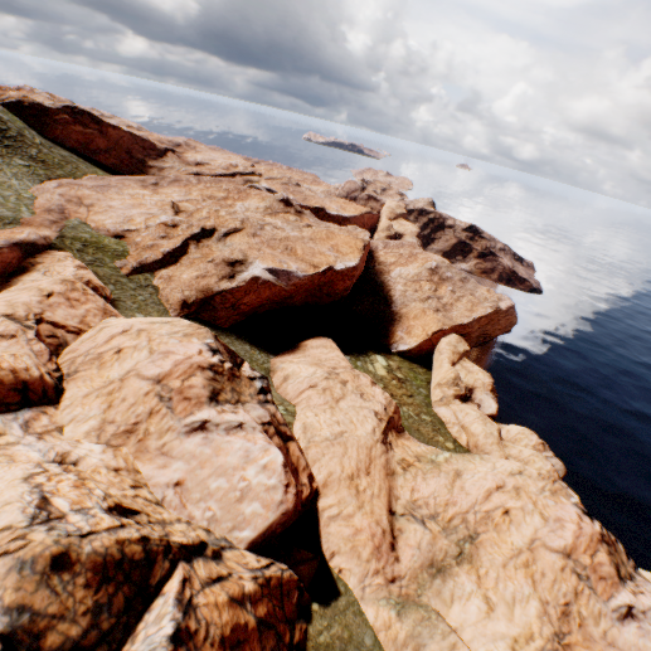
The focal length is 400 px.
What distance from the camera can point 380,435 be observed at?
98.5ft

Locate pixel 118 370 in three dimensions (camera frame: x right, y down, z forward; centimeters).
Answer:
(-1171, 257, 2370)

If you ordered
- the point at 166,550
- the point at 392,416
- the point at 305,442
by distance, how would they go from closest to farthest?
the point at 166,550 → the point at 305,442 → the point at 392,416

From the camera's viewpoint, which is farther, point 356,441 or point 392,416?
point 392,416

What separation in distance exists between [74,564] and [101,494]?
11.1 feet

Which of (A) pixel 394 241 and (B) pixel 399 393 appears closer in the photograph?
(B) pixel 399 393

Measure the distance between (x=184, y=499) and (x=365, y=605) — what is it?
34.3 ft

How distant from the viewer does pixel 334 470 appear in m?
25.7

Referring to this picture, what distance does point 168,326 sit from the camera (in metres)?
26.5

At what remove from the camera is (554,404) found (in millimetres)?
51828

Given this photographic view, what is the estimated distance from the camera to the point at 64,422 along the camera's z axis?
21362 mm

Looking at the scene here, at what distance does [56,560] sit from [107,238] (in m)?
37.6

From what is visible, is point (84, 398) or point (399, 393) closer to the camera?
point (84, 398)

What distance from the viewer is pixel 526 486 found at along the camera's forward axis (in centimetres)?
2589

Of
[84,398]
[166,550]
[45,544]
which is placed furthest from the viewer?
[84,398]

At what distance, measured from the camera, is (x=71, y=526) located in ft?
41.4

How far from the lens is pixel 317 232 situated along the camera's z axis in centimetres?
5504

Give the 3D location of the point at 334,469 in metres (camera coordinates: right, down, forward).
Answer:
(0.62, 9.09, 25.73)

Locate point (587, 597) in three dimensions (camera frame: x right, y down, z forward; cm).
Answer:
(1458, 1509, 2190)

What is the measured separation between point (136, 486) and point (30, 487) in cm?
559

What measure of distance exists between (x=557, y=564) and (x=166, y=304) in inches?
1395

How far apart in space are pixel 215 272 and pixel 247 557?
27249mm

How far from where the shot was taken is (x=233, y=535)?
1921 cm
